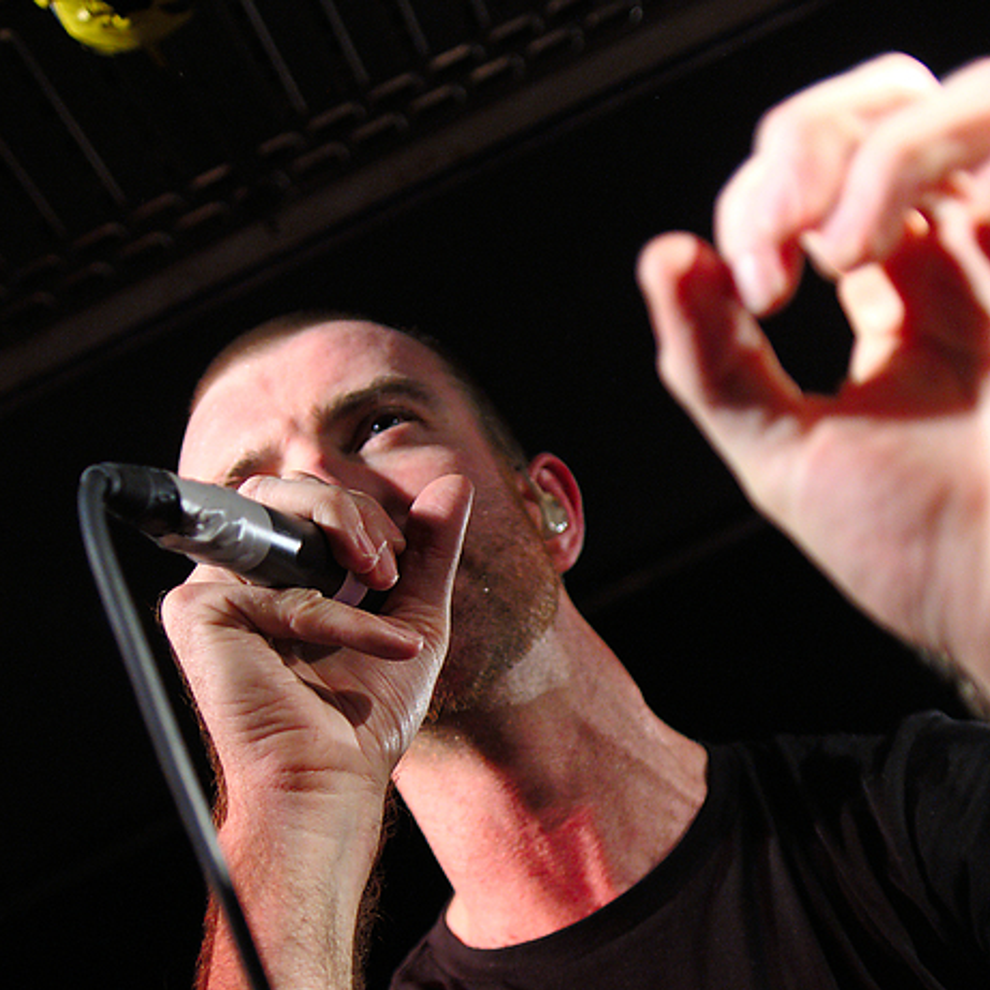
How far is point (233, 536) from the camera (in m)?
0.580
